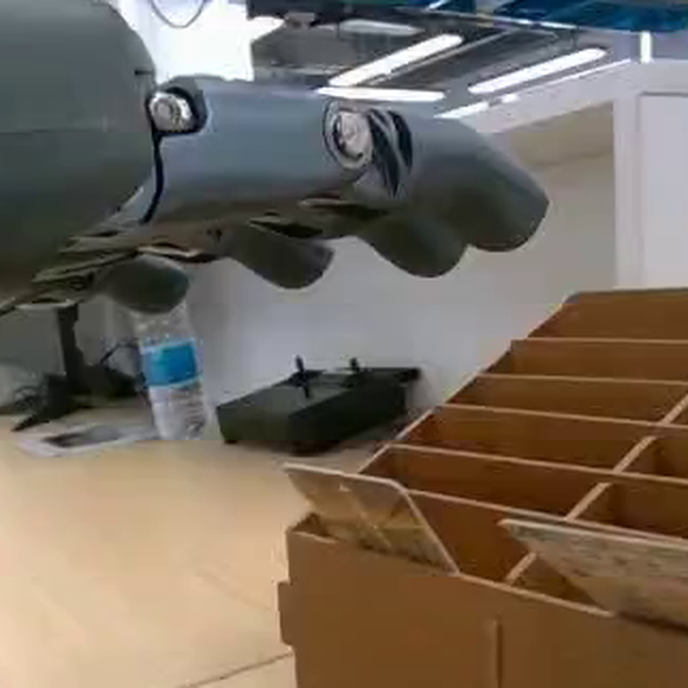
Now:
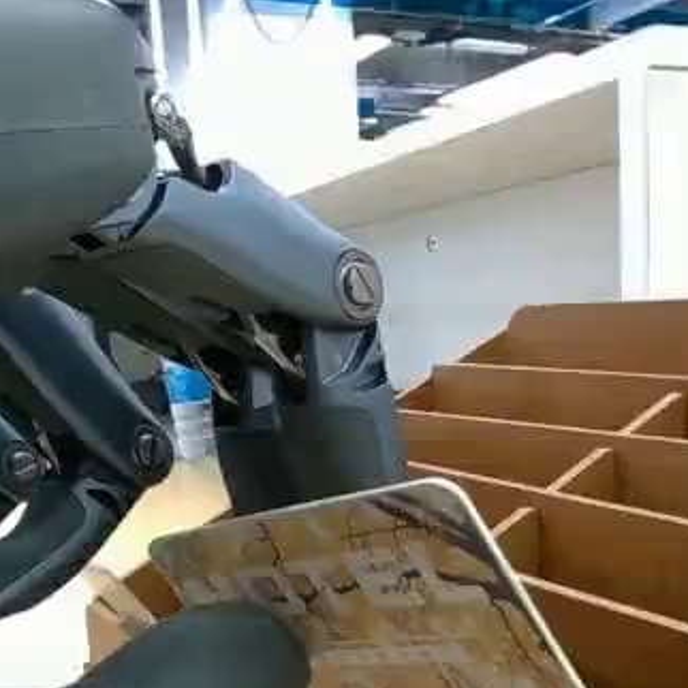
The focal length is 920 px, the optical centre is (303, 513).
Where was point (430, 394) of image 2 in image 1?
[510, 362]
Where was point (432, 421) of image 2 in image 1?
[531, 381]
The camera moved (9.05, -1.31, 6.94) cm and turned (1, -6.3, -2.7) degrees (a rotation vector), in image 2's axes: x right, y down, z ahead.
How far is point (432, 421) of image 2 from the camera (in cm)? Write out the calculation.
In image 1: (531, 381)
Lens distortion: small
With the camera's turn undone = (531, 381) rotated by (-1, 6.3, 2.7) degrees = (647, 407)
Shift in x = 647 - 432 = 215 px
Pixels from centre = 647 - 303 = 344 px
Depth = (focal length * move right - pixels from centre * move ahead) / shift = (920 * 9.05 - 344 * 6.94) / 215 = (8326 - 2387.36) / 215 = 5938.64 / 215 = 27.6 cm
